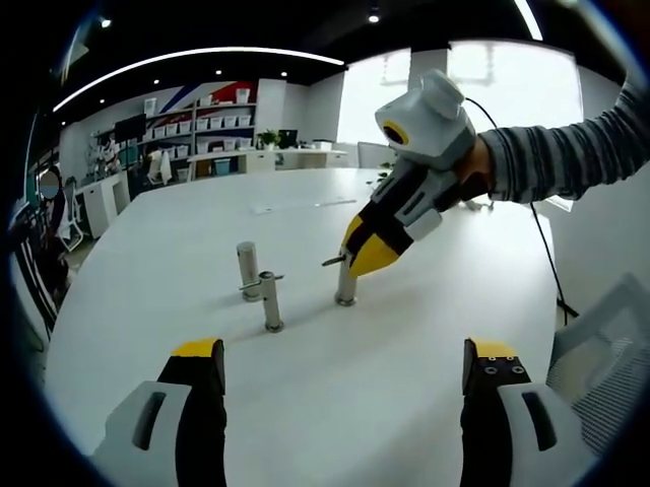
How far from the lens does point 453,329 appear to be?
20.6 cm

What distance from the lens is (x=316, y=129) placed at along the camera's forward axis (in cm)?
459.4

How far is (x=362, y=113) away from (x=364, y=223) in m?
4.038

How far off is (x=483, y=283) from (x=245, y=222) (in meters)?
0.459

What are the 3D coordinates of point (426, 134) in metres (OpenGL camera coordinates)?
(0.067, 0.088, -0.139)

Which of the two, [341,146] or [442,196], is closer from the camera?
[442,196]

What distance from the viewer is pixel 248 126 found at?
401.2cm

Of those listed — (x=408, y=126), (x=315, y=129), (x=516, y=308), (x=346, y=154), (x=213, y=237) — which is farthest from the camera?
(x=315, y=129)

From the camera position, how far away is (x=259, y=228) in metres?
0.390

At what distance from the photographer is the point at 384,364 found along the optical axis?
0.549 feet

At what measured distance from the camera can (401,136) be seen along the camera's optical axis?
0.156 metres

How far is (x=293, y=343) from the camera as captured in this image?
0.181 meters

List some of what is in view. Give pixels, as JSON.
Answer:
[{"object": "cotter pin", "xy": [334, 260]}]

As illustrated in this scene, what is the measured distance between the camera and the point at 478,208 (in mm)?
770

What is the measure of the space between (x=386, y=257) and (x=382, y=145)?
173.8 cm

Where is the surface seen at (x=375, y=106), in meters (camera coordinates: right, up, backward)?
(0.643, 2.471, -3.098)

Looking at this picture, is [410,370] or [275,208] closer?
[410,370]

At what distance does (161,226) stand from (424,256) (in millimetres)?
551
